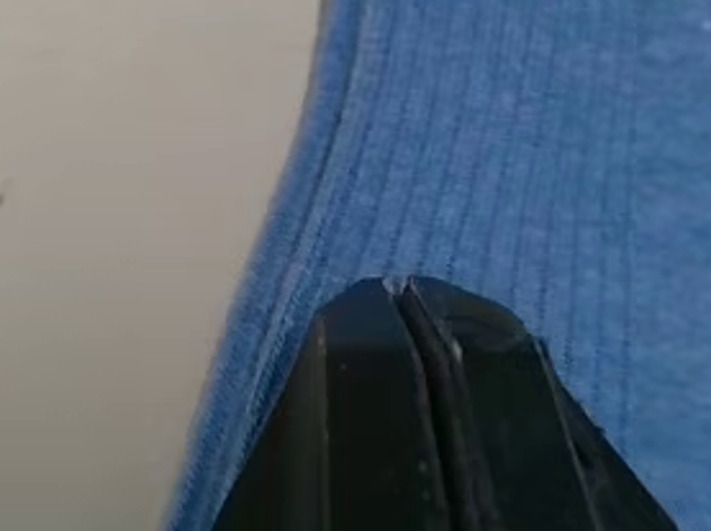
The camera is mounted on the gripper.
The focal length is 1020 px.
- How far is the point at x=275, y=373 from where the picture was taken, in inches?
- 3.9 inches
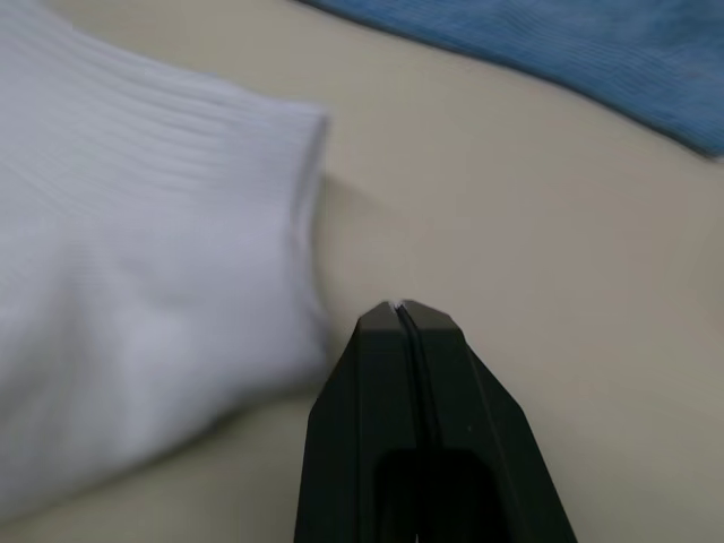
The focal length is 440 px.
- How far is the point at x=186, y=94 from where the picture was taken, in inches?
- 5.1 inches
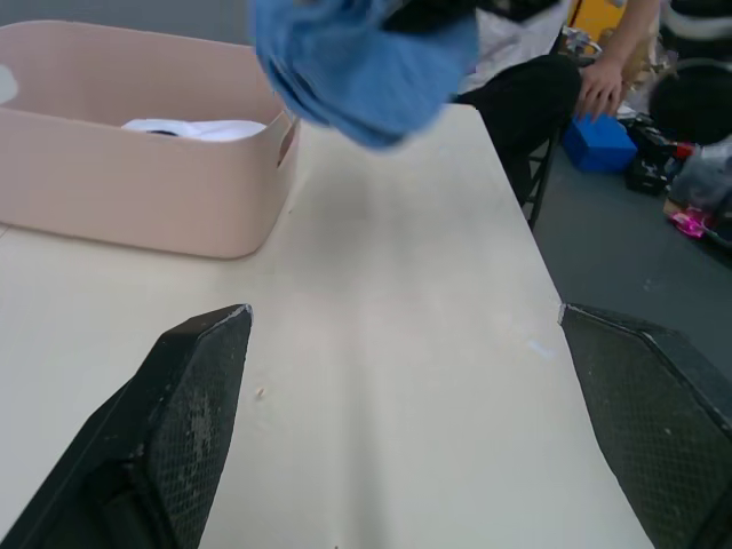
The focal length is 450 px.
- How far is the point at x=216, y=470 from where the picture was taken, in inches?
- 3.0 inches
